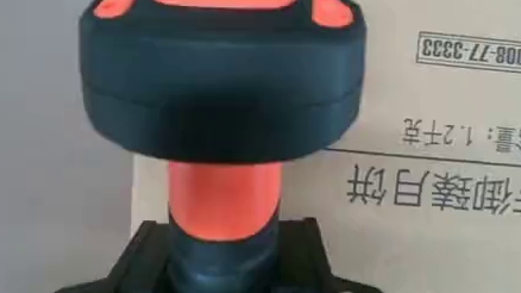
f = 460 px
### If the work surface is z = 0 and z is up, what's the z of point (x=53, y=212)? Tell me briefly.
Relative to the work surface, the height of point (x=53, y=212) is 0.000m.

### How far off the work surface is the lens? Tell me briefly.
The lens's height over the work surface is 0.446m.

